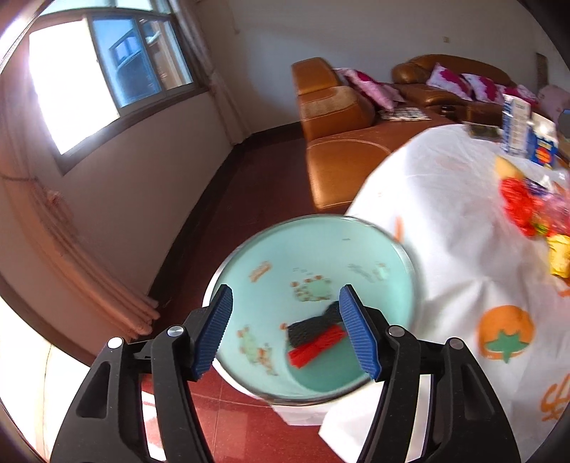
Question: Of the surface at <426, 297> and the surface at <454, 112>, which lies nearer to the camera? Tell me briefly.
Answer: The surface at <426, 297>, by the look of it.

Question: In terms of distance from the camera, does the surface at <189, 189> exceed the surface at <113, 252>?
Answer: Yes

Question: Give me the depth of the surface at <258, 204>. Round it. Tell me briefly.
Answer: Looks like 1.56 m.

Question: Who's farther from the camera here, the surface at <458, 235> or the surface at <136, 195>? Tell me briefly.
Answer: Looks like the surface at <136, 195>.

